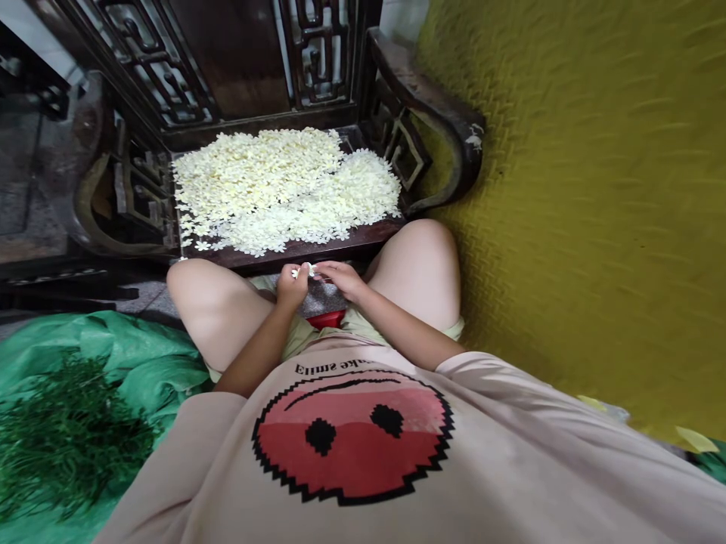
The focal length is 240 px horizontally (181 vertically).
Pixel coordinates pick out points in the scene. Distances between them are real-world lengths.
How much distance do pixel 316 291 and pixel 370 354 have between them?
0.55m

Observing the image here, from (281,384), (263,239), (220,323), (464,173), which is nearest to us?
(281,384)

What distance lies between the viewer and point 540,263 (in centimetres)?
34.3

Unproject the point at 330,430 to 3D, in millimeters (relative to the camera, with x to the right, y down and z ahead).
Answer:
(-28, 176, 198)

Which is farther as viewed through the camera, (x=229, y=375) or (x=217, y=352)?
(x=217, y=352)

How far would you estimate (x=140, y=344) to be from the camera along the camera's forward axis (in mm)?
398

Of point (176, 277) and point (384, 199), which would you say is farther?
point (384, 199)

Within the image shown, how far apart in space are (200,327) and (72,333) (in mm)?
325

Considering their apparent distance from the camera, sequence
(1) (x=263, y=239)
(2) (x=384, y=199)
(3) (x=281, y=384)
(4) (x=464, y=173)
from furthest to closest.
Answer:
(2) (x=384, y=199) → (1) (x=263, y=239) → (4) (x=464, y=173) → (3) (x=281, y=384)

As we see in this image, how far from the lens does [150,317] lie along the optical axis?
71.6 centimetres

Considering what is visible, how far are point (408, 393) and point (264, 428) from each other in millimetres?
142

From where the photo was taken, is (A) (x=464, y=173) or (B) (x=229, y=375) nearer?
(B) (x=229, y=375)

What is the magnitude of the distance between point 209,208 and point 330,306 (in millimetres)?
554

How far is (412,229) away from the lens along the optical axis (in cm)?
47.9

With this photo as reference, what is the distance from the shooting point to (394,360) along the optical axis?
1.140 ft

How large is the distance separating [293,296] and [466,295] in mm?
349

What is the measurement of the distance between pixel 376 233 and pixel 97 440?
74.7 centimetres

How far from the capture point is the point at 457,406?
22.0 centimetres

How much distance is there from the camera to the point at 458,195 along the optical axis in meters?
0.43

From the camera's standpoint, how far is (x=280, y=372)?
11.31 inches

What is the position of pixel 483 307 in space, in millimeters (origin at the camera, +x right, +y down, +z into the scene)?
(210, 85, 478)

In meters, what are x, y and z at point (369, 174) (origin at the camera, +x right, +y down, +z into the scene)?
(0.011, -0.301, 0.568)

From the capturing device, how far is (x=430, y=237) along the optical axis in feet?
1.52
